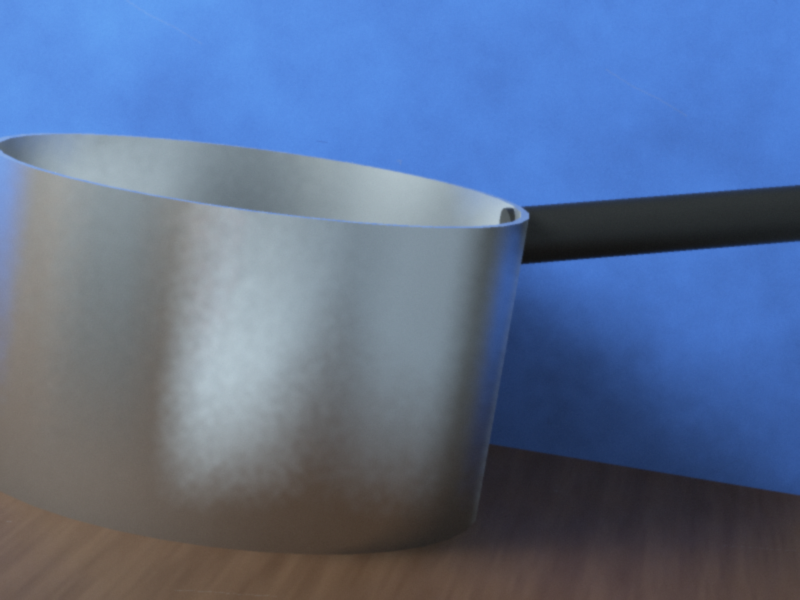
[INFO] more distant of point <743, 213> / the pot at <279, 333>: Point <743, 213>.
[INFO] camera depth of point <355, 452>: 30 in.
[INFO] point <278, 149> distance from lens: 38 in.
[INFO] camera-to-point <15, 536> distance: 29 in.
